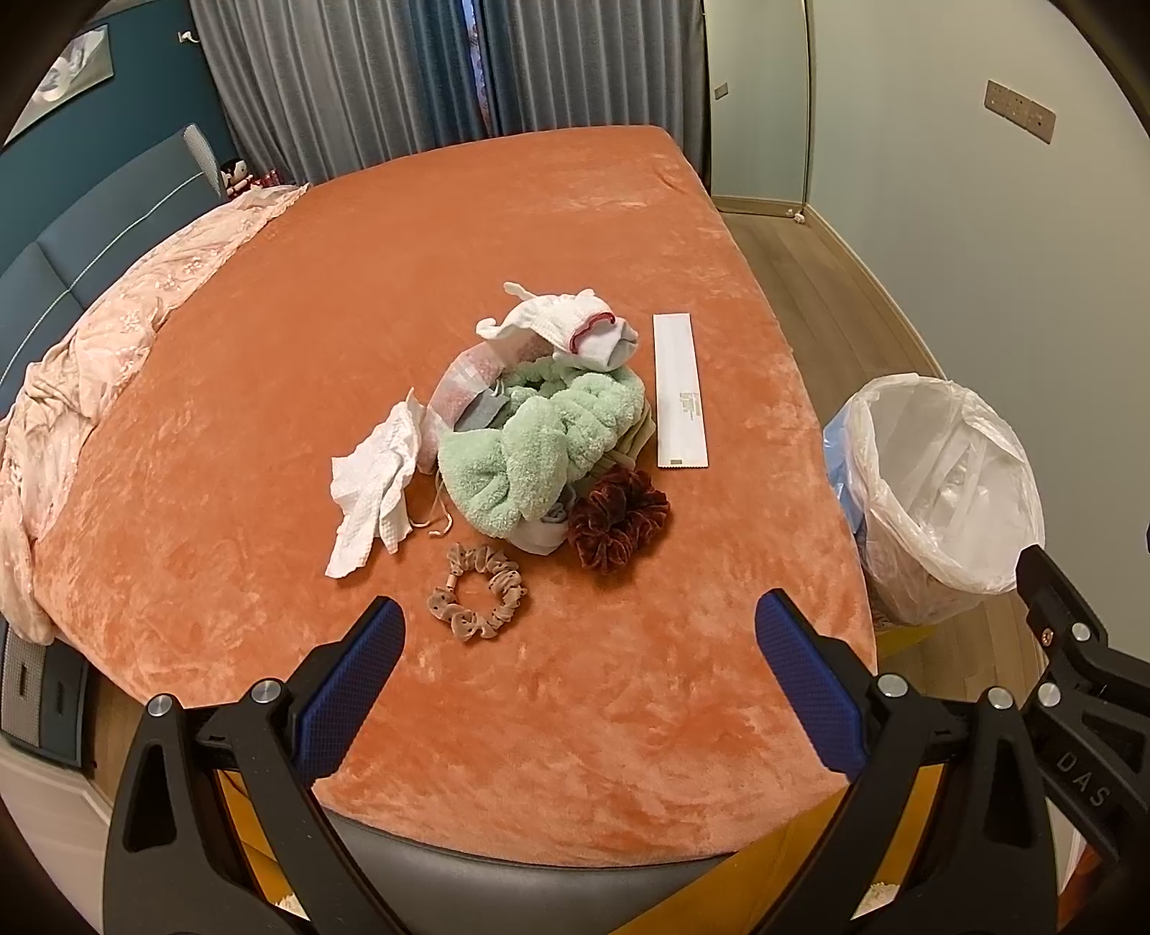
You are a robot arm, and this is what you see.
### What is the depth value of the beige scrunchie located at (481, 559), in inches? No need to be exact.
13in.

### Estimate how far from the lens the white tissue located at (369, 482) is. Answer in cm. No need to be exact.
36cm.

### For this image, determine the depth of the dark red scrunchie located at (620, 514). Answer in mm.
318mm.

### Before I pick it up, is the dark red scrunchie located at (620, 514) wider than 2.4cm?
Yes.

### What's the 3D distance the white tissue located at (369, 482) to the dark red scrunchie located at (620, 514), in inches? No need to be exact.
9in.

